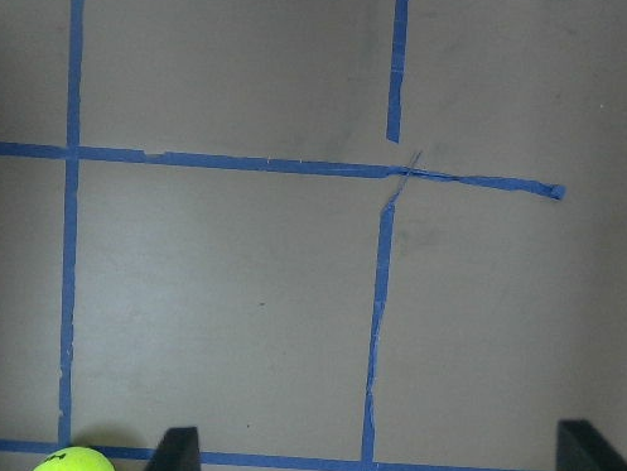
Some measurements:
Question: what is distance of point (409, 80) to the camera
Answer: The estimated depth of point (409, 80) from the camera is 440 mm.

Question: Could you check if point (259, 5) is closer to the camera than 200 mm? Return a boolean.
Answer: False

Question: Next, the distance between point (164, 215) and point (575, 53).
Answer: The direct distance between point (164, 215) and point (575, 53) works out to 337 mm.

Question: Estimate, in the real 3D scene, the distance from point (259, 5) to point (483, 106).
Answer: The vector from point (259, 5) to point (483, 106) has a length of 185 mm.

Question: Estimate the true distance between point (14, 368) and point (409, 80).
Answer: In the real scene, point (14, 368) and point (409, 80) are separated by 384 mm, point to point.

Question: Is point (14, 368) at less than 1000 mm from the camera? Return a boolean.
Answer: True

Question: the depth at point (164, 215)?
Answer: The distance between the lens and point (164, 215) is 457 mm.

